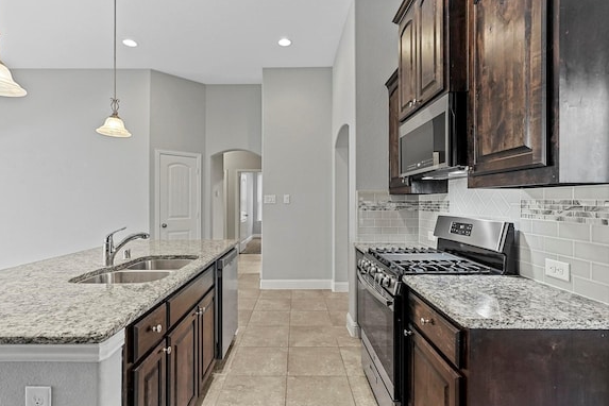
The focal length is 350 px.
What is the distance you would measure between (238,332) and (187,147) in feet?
10.9

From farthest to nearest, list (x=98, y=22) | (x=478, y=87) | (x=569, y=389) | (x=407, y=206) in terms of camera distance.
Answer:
(x=98, y=22) > (x=407, y=206) > (x=478, y=87) > (x=569, y=389)

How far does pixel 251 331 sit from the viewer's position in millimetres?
3354

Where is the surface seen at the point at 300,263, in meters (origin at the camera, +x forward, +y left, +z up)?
(5.01, 0.06, -0.86)

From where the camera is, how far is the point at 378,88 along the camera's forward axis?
3.24 meters

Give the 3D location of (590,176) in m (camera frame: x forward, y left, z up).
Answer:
(1.17, -0.94, 0.09)

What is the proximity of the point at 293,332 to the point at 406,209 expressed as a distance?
5.16 ft

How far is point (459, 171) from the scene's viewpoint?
6.50 feet

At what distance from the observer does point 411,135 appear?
7.67 feet

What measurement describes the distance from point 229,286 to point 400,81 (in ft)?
6.52

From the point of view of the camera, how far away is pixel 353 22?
10.8 feet

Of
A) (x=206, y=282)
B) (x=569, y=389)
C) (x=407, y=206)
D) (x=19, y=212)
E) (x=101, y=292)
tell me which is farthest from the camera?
(x=19, y=212)

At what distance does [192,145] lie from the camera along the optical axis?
5617 millimetres

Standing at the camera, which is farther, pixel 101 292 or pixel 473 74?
pixel 473 74

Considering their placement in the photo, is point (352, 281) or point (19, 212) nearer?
point (352, 281)

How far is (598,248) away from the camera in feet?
4.44

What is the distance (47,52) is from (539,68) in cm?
557

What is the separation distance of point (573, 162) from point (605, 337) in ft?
1.87

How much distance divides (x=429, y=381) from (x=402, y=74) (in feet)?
6.20

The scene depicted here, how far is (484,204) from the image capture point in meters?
2.17

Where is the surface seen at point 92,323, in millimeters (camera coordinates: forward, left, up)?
(1031, 636, -362)

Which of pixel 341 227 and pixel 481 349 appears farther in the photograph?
pixel 341 227

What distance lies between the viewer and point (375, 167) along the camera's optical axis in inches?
127
